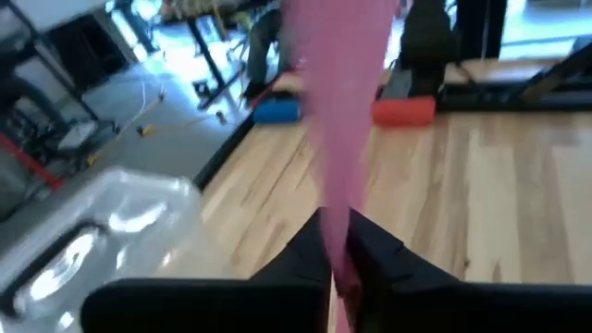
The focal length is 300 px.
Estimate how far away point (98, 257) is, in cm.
31.9
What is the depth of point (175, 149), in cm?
264.8
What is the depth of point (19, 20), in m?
2.58
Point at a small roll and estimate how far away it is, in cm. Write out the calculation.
Pixel: (410, 111)
Edges: (403, 99), (404, 124)
Span in pixels = √((404 − 403)² + (124 − 99)²) = 25 px
Physical span ≈ 4.7 cm
Depth = focal length × physical span / span in pixels = 300 × 4.7 / 25 = 56.4 cm
